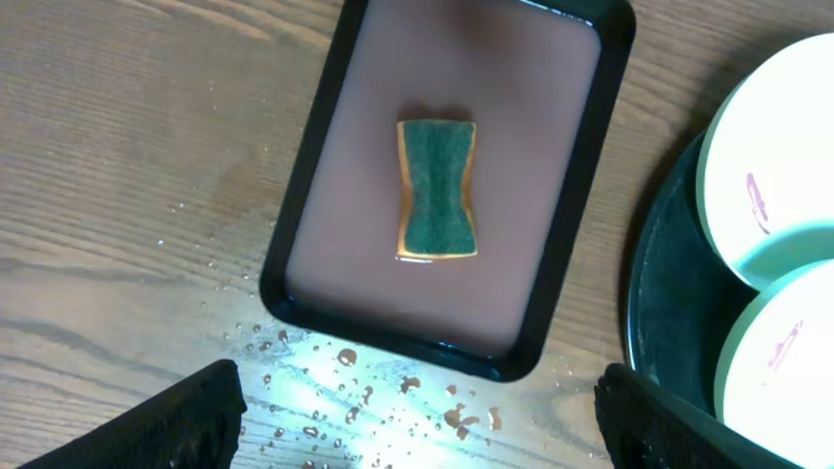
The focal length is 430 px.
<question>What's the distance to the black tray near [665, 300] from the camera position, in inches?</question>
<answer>About 12.5in</answer>
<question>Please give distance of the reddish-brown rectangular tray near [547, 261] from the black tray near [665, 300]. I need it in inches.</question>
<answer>About 3.8in</answer>
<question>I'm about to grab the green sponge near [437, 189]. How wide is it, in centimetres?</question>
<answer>About 4.6cm</answer>
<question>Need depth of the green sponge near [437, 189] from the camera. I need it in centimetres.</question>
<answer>About 28.1cm</answer>
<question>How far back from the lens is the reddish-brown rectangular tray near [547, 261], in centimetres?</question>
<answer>About 31.2cm</answer>
